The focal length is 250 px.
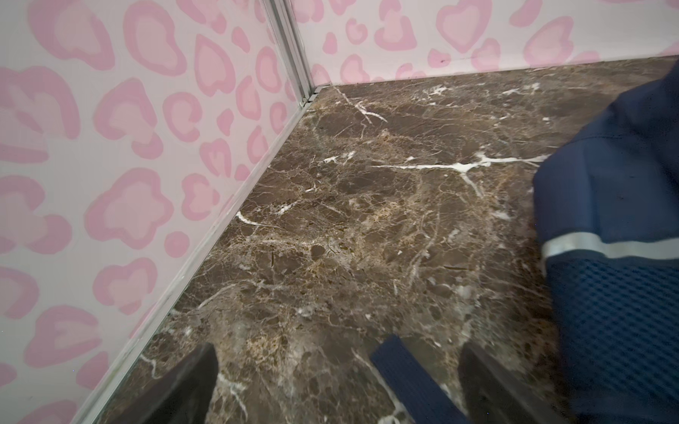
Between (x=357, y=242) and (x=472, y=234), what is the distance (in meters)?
0.103

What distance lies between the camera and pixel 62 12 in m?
0.219

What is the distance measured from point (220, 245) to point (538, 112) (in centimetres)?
39.8

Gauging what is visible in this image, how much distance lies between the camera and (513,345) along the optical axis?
0.170 metres

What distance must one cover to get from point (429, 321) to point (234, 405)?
0.157 metres

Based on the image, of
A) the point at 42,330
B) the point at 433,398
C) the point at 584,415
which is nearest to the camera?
the point at 584,415

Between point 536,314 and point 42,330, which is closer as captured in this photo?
point 536,314

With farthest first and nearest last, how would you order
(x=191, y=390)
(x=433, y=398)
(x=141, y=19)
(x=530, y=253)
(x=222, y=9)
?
(x=222, y=9) → (x=141, y=19) → (x=530, y=253) → (x=433, y=398) → (x=191, y=390)

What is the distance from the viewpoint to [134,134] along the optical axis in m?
0.277

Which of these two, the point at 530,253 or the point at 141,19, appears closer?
the point at 530,253

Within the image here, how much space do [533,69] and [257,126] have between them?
0.421 meters

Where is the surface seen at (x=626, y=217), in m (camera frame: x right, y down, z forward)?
(0.160, 0.003, 0.143)

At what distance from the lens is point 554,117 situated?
286mm

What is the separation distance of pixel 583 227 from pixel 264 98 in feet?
1.470

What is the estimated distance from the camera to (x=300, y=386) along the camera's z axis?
7.33 inches

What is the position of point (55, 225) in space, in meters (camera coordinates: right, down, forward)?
(-0.260, 0.011, 0.229)

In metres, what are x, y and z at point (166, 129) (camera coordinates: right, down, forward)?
(-0.211, -0.095, 0.307)

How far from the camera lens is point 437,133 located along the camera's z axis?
0.318 m

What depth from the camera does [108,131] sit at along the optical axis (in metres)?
0.256

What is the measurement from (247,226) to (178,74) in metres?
0.198

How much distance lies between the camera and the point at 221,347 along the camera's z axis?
0.219 metres

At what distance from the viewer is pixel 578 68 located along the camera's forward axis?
1.078 feet

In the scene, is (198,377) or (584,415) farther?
(584,415)
